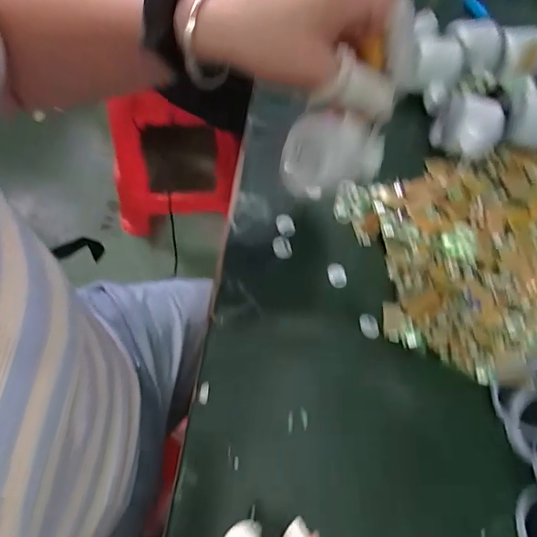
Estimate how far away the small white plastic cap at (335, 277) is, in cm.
38.9
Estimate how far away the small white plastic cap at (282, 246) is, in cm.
39.2
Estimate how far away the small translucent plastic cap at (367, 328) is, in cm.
36.2
